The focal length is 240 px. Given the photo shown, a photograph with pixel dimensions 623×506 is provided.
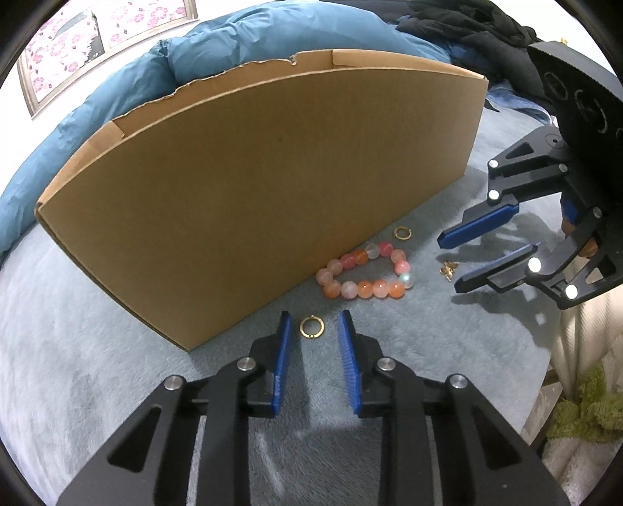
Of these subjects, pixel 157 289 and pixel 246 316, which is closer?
pixel 157 289

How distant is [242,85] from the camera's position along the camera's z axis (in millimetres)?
211

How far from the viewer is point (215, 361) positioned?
11.5cm

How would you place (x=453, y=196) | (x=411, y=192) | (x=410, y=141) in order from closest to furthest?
(x=410, y=141) < (x=411, y=192) < (x=453, y=196)

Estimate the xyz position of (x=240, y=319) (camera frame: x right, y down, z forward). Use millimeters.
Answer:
(-40, 32, 128)

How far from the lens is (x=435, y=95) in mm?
96

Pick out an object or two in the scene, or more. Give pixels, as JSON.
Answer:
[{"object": "teal duvet", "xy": [241, 51]}, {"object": "small gold ring", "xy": [311, 326]}]

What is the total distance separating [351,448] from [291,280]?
0.307ft

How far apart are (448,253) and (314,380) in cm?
11.8

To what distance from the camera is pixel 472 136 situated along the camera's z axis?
0.526ft

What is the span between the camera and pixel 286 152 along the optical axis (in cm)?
7.7

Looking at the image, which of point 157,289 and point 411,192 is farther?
point 411,192

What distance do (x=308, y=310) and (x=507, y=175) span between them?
16.0cm

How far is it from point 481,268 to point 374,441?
10.1 cm

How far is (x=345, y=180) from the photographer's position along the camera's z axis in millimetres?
104

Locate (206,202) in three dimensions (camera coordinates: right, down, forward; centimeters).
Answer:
(-3.4, -2.0, 7.1)

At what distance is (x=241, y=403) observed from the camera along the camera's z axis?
0.063 m

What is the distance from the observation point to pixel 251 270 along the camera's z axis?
10.7 centimetres
